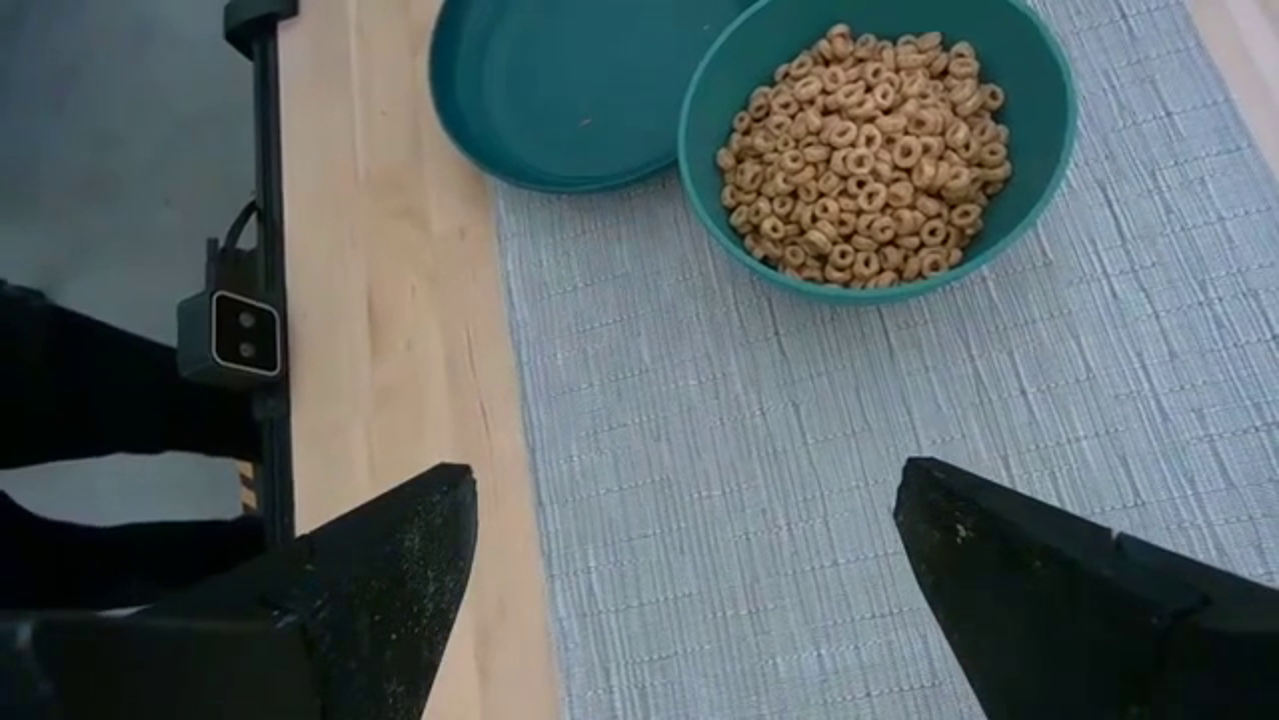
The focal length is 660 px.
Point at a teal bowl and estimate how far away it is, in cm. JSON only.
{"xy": [740, 73], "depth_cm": 30.0}
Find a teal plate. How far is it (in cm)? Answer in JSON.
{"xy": [562, 73], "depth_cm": 38.3}
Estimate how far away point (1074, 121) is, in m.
0.236
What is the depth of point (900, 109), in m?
0.275
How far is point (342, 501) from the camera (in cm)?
35.8
